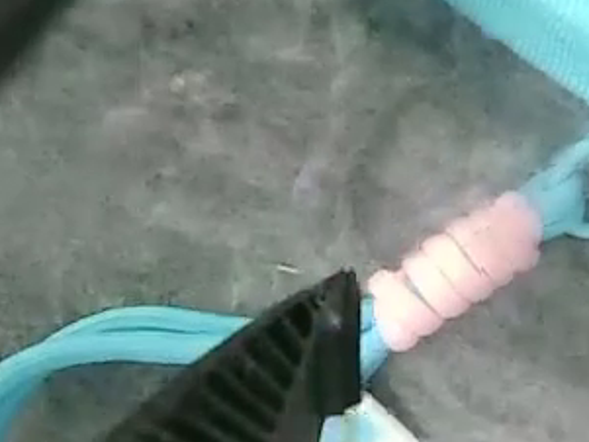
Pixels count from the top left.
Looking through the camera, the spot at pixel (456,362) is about 17.3 centimeters away.
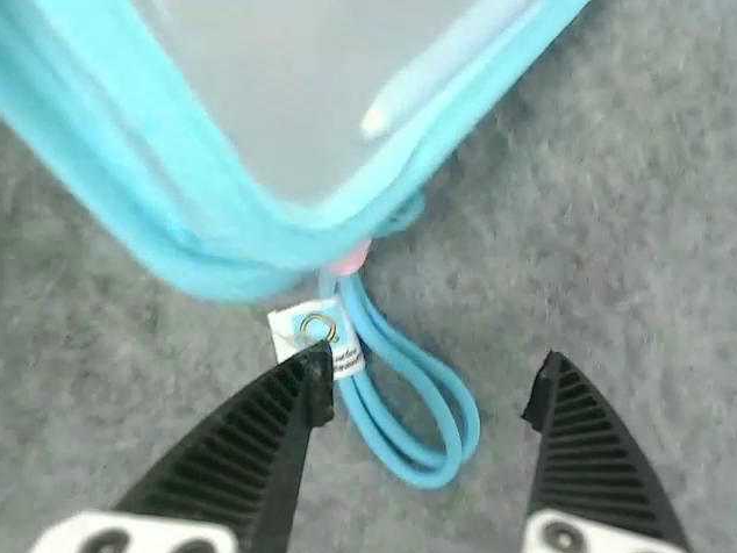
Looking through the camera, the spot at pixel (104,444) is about 17.5 centimeters away.
